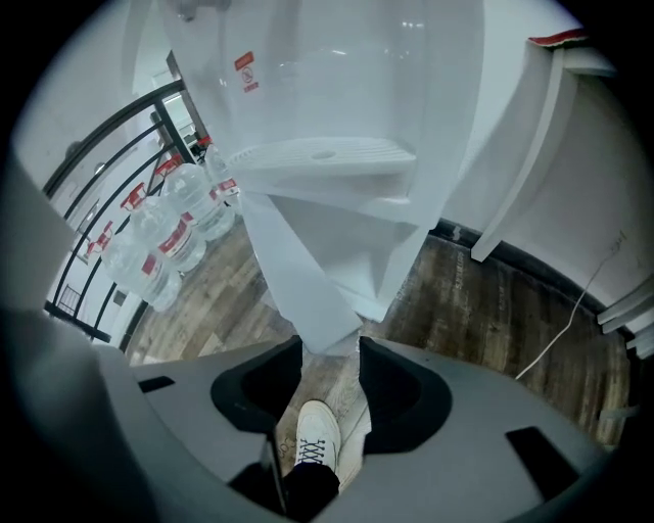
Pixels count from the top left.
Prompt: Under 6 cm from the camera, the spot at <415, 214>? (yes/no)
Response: no

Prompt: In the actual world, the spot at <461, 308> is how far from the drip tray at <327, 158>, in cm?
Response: 56.4 cm

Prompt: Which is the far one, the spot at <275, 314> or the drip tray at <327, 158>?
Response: the spot at <275, 314>

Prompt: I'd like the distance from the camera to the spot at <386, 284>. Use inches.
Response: 11.2 in

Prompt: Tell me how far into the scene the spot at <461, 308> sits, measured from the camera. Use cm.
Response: 39.4 cm

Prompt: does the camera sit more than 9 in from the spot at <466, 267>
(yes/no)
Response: yes

